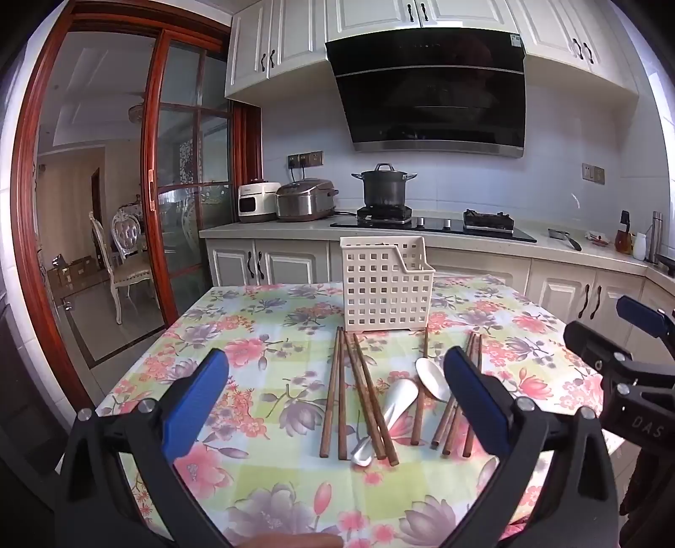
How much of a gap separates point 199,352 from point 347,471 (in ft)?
0.984

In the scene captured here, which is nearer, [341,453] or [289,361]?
[341,453]

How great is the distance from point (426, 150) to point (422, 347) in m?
1.211

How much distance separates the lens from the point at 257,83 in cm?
112.1

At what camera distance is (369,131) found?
118.5 centimetres

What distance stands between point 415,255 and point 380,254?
109mm

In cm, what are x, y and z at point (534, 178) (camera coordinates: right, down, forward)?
(104.9, -52.3, 100.5)

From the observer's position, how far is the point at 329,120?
1388mm

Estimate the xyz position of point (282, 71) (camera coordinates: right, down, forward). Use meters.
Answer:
(-0.281, -1.087, 1.031)

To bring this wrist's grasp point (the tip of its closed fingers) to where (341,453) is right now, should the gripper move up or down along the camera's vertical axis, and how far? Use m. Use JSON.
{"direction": "down", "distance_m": 0.132}

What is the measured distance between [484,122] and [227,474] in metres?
1.416

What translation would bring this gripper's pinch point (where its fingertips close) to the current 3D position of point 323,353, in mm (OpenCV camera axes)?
(-19, 79, 247)

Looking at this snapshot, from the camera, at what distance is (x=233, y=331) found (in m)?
0.439

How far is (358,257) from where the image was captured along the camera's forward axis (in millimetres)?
383

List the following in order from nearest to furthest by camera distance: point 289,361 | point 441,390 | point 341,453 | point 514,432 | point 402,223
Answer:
point 514,432 < point 341,453 < point 441,390 < point 289,361 < point 402,223

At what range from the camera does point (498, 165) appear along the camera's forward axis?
107.9 cm

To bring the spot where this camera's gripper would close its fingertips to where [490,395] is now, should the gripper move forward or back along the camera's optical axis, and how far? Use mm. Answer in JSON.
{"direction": "back", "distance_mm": 60}

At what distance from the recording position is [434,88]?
35.01 inches

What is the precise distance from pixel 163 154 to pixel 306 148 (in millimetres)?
892

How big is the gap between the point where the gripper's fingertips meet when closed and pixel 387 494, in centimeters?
16.0

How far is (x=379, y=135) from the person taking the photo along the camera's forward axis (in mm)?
1187

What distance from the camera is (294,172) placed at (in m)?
1.597

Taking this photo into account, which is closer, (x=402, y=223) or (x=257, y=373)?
(x=257, y=373)

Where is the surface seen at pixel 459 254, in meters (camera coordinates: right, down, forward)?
(0.409, -0.077, 0.794)

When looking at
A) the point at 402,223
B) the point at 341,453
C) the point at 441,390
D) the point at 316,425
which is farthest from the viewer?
the point at 402,223

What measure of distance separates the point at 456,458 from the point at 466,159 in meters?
1.376
